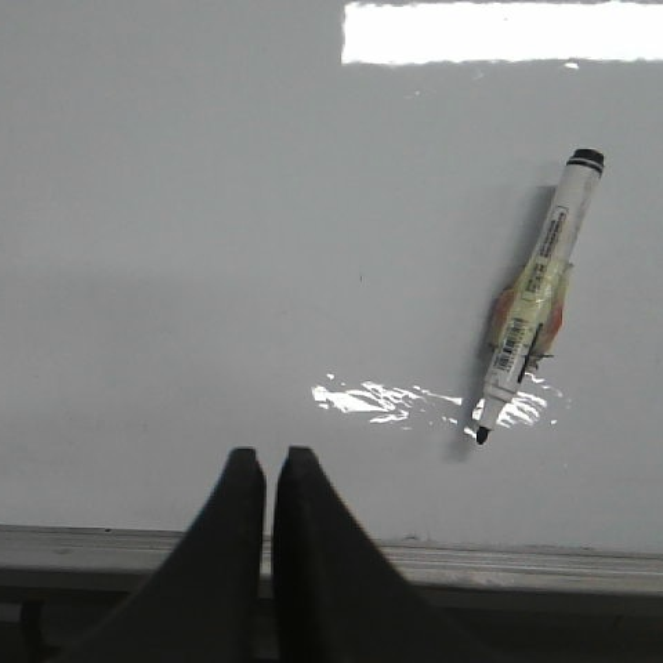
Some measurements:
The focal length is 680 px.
> Give the along-axis distance from the fingertip plane to the marker at pixel column 526, row 318. Answer in inches.
6.9in.
> Left or right of the claw is the marker at pixel column 526, row 318?
Right.
